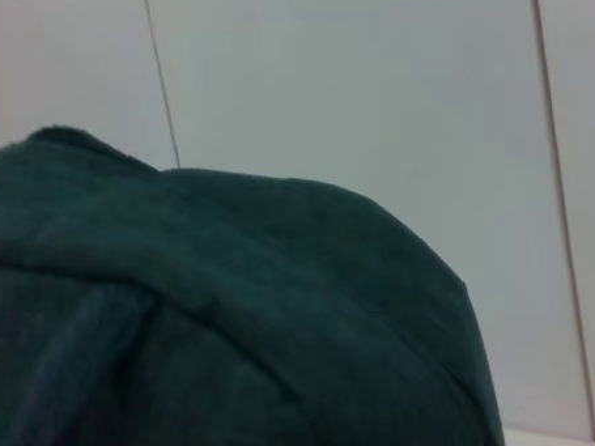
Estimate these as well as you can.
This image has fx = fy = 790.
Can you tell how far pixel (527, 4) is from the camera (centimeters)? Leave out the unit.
49.6

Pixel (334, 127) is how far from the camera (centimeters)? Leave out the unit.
62.3

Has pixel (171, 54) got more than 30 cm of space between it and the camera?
Yes.

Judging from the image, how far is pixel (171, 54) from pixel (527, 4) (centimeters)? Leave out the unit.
35.7

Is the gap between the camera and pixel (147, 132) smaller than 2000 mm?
Yes.

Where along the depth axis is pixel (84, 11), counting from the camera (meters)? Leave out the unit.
0.821

